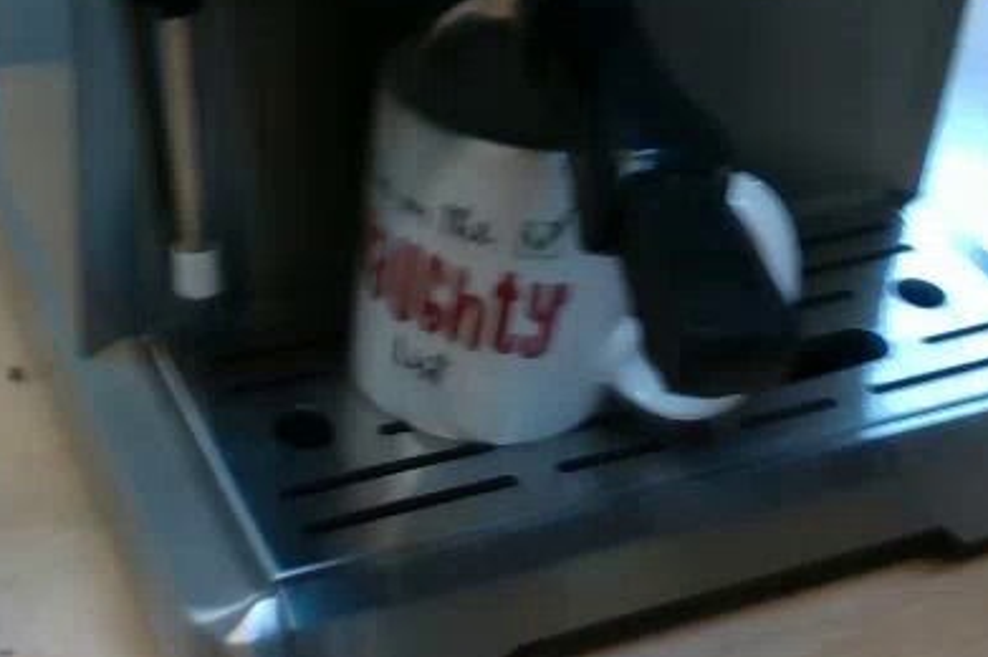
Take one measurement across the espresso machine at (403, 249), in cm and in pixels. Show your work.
Physical size ≈ 32.0 cm
Endpoints: (33, 323), (928, 146)
Size in the image = sqrt((928 - 33)^2 + (323 - 146)^2) = 912 px
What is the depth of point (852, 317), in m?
0.497
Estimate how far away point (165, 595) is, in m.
0.403
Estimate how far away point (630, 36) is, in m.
0.312
